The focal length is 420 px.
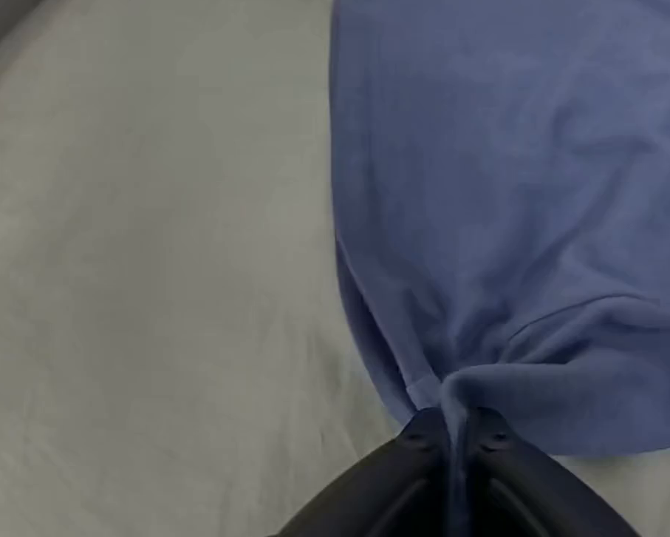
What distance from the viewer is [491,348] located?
140mm

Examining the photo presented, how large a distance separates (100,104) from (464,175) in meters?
0.28

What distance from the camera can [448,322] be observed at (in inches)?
5.77

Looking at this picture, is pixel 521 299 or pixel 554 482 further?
pixel 521 299

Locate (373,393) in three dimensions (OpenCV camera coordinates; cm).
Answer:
(1.2, 4.4, 14.4)

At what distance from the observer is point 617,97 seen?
178mm

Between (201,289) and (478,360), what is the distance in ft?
0.39

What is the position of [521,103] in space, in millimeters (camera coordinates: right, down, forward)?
(93, -86, 189)

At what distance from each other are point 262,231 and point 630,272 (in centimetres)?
15.8

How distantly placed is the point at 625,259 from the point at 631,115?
0.305 ft

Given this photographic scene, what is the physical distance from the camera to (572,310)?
0.14 meters

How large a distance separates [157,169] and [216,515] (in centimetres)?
17.7

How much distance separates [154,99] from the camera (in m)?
0.27

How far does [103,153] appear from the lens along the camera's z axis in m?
0.25

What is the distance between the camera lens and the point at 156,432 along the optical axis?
15.6 cm

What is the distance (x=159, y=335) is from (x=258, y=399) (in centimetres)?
5.6

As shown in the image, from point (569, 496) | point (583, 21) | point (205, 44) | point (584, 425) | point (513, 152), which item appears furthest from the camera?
point (205, 44)

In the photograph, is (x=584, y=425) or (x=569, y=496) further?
(x=584, y=425)

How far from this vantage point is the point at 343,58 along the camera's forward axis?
0.24 meters

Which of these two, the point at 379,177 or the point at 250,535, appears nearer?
the point at 250,535

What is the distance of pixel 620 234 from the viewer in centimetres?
14.4

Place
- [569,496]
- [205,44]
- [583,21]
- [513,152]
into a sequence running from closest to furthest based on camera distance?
[569,496] → [513,152] → [583,21] → [205,44]

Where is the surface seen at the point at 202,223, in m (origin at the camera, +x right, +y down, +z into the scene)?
(-0.065, -0.020, 0.200)
